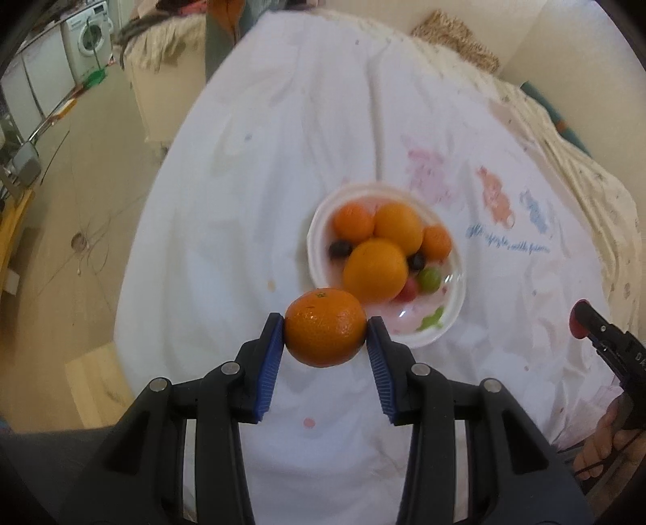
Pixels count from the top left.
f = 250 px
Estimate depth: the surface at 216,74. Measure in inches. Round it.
10in
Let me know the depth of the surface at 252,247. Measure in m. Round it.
0.21m
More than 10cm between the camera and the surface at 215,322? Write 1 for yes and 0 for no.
1
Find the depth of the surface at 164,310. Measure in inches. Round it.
7in
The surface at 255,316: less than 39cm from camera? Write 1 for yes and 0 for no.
1
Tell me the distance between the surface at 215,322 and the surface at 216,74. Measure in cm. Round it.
33cm
